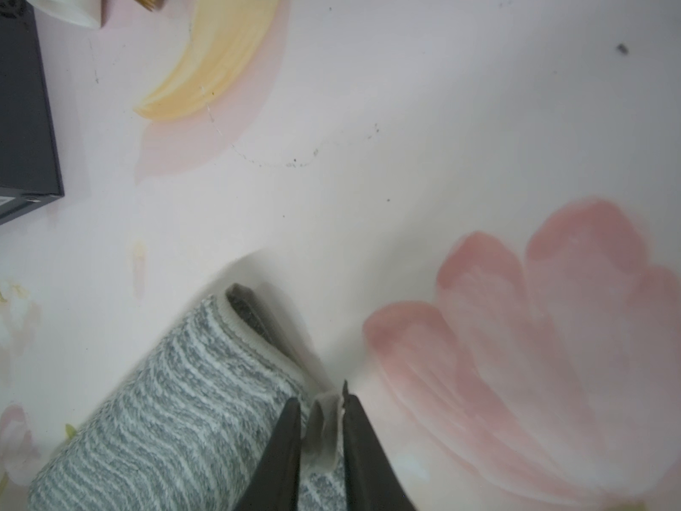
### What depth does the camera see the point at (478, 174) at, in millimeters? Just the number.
113

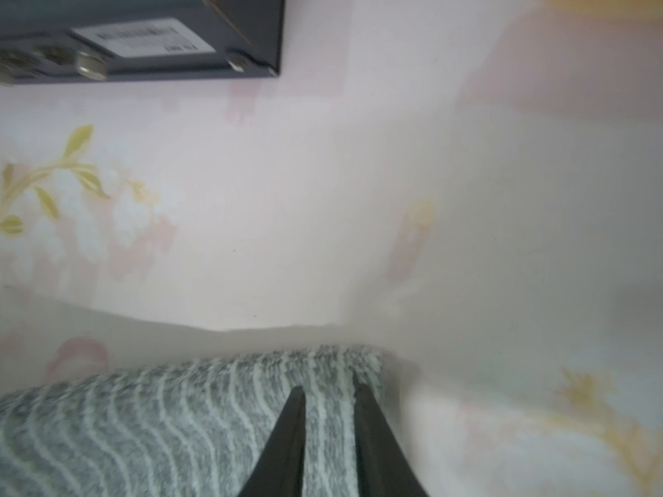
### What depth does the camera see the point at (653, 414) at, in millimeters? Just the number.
95

